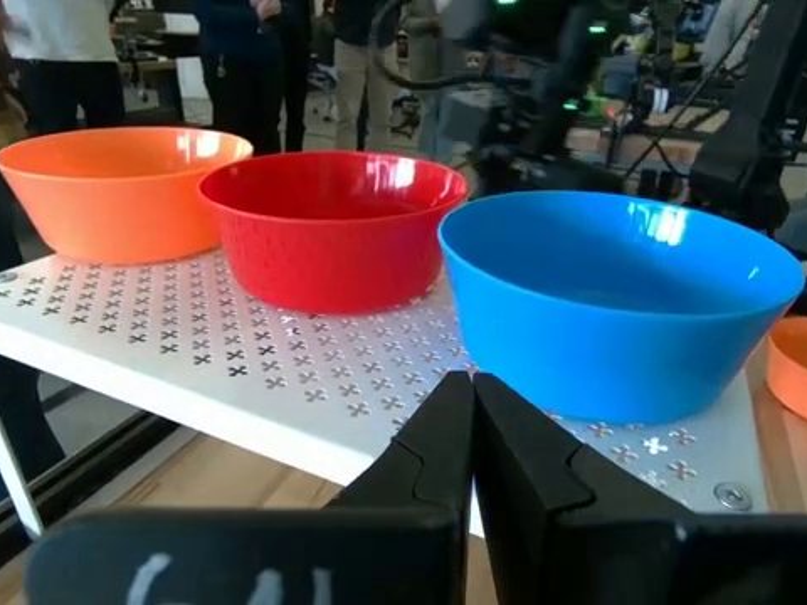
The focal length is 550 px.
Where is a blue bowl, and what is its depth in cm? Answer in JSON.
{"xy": [624, 293], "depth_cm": 24.6}
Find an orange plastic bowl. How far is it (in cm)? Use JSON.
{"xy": [101, 182], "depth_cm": 23.9}
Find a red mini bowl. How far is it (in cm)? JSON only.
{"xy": [333, 246], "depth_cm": 21.6}
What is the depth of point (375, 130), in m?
3.432
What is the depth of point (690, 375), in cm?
16.1
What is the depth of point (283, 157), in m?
0.295
